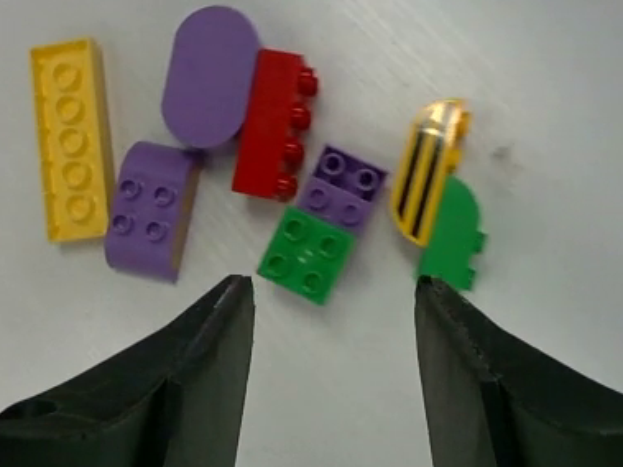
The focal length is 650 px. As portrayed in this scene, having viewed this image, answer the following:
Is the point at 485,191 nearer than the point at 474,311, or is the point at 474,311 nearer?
the point at 474,311

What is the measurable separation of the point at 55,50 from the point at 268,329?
0.167 m

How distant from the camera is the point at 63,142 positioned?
0.309m

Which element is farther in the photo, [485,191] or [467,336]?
[485,191]

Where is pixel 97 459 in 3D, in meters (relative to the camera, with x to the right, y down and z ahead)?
(-0.020, 0.021, 0.063)

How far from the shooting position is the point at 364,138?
299 mm

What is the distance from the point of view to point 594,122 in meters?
0.286

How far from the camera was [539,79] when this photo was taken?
0.949 feet

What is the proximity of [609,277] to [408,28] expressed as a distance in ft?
0.475

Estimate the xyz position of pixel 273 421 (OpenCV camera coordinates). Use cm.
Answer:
(-1.7, 8.6, 30.2)

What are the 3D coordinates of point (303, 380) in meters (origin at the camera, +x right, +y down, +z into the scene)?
(-0.004, 0.067, 0.300)

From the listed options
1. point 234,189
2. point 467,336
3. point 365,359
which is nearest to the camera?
point 467,336

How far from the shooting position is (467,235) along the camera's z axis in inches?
10.36

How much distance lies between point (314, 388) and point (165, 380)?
8.61 inches

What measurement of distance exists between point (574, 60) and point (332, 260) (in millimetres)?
145

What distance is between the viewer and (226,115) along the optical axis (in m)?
0.276

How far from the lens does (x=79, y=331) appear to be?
1.031 feet

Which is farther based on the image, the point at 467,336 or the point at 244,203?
the point at 244,203

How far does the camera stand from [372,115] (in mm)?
299

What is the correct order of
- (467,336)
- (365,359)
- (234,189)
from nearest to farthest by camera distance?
(467,336) < (234,189) < (365,359)

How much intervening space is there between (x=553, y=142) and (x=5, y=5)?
0.904 ft

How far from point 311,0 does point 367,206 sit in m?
0.105

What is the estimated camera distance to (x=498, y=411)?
7.6 centimetres
